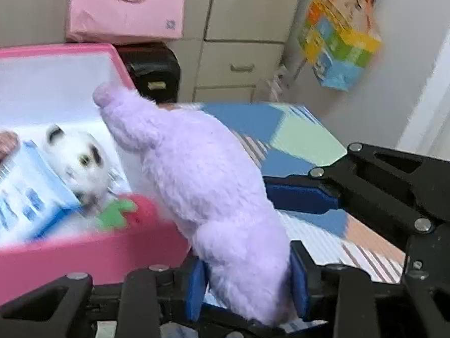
The camera is staying still. Which way should the black suitcase seen at x=152, y=64 move so it's centred from side to side in the photo?
right
is the purple plush toy less than 6 cm across
yep
Versus the purple plush toy, is the black suitcase seen at x=152, y=64 closer or farther in camera depth?
farther
